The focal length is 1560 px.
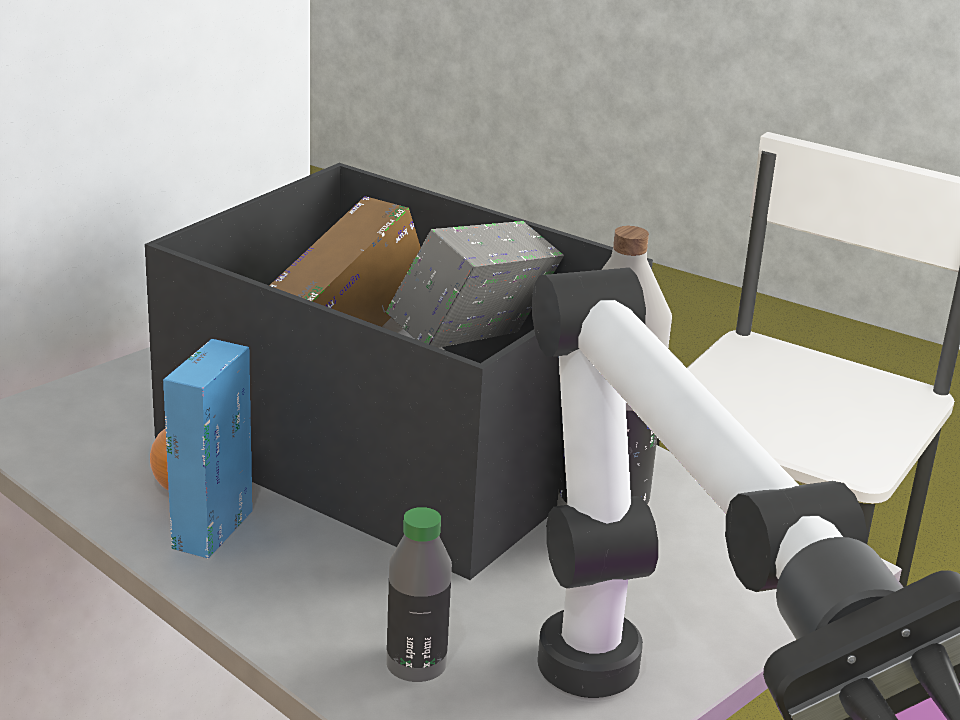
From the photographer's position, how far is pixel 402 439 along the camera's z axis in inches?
55.54

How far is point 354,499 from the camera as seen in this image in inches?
58.16

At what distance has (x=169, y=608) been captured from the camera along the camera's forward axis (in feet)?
4.533

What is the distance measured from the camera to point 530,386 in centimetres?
140.9

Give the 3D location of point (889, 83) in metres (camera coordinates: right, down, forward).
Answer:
(0.997, -0.673, 3.789)

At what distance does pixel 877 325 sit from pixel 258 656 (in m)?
3.012

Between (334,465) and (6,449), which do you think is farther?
(6,449)

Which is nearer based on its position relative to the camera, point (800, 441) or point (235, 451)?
point (235, 451)

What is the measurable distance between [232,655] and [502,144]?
10.689 feet

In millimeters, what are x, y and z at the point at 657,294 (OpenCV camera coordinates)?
(158, -58, 1385)

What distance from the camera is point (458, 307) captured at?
1.491m

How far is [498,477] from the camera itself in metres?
1.411

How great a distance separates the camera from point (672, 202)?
4.232 m

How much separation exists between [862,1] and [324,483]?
268.2cm

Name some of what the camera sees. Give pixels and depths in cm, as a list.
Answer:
- box (208, 446): 138.6 cm

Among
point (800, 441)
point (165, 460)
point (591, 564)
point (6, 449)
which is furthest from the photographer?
point (800, 441)

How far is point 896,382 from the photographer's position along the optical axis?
2787mm

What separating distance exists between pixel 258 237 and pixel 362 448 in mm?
320
